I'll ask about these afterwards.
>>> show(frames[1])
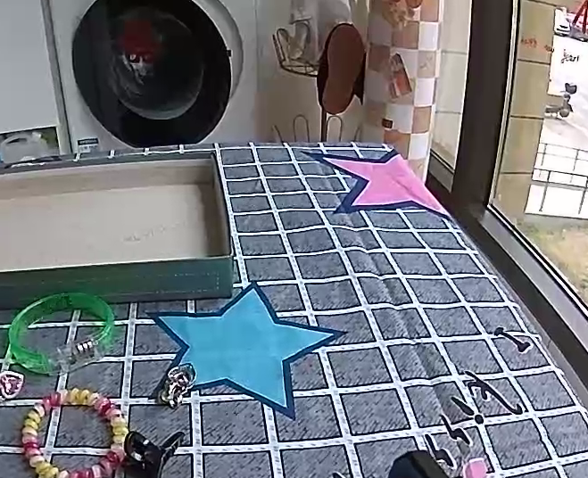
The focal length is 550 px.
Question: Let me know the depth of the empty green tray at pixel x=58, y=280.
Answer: 0.37m

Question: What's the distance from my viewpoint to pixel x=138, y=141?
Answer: 1.54m

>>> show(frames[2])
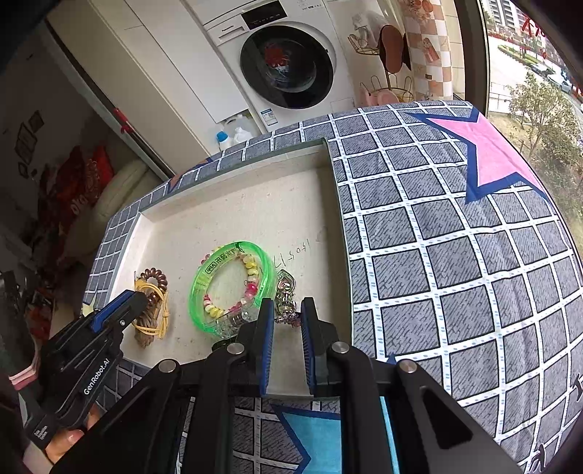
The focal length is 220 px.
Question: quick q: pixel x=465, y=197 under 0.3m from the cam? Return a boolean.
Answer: true

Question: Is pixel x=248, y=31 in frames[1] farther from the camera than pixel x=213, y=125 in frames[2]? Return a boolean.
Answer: true

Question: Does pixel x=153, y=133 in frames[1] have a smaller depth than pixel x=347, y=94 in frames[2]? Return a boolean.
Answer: false

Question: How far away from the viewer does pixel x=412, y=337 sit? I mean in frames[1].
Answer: 0.38m

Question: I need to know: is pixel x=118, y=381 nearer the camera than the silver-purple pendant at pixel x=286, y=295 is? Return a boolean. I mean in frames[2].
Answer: false

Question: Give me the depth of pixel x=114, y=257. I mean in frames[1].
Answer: 0.44m

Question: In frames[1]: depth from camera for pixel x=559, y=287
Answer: 1.11m

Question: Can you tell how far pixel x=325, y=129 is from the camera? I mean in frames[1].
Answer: 1.66m

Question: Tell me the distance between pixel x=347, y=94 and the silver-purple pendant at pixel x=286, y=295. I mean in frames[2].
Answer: 1.29m

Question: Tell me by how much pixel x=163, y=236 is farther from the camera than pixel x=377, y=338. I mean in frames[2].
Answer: 0.15m

